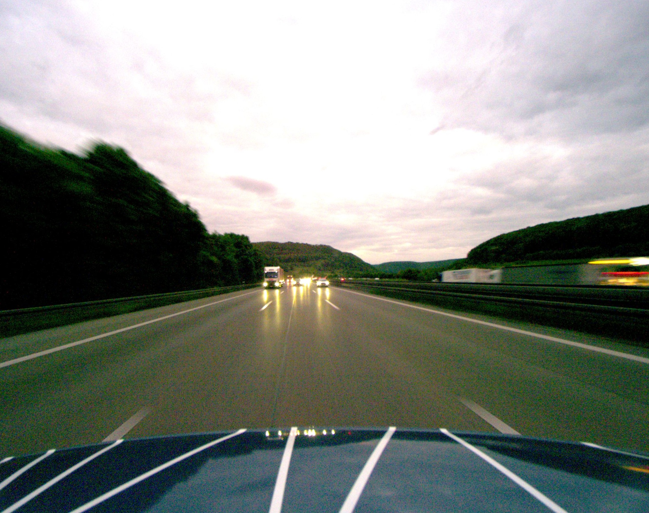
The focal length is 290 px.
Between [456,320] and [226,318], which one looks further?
[226,318]

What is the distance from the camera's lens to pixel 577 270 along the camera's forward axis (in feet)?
124

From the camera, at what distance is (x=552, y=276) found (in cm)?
4121

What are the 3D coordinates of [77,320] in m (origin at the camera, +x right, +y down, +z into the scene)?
(-10.53, 2.67, 11.09)

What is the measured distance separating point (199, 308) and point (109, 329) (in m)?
7.33

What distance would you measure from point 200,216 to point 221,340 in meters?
28.2

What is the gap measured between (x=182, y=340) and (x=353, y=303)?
1157 cm

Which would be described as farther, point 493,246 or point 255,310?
point 493,246

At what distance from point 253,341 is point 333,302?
11.0 metres

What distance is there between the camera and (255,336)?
8.12 meters

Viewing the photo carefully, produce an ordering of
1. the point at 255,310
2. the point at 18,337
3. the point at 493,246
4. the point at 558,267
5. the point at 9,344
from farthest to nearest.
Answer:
the point at 493,246, the point at 558,267, the point at 255,310, the point at 18,337, the point at 9,344

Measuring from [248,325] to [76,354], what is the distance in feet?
16.6

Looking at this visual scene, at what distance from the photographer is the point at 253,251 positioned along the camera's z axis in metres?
68.2

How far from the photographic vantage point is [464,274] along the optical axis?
203 ft

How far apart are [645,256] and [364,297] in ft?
157

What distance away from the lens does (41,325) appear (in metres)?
11.1

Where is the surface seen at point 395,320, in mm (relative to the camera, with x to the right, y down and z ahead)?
(2494, 2350, 10800)

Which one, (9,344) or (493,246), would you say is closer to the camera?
(9,344)

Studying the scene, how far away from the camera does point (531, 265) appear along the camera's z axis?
147 feet

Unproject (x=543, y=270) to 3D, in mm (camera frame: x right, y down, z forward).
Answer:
(29099, 2130, 42754)

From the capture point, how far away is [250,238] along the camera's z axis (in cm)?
7479

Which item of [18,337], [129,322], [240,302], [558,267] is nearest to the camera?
[18,337]

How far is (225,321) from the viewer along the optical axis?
11217 millimetres
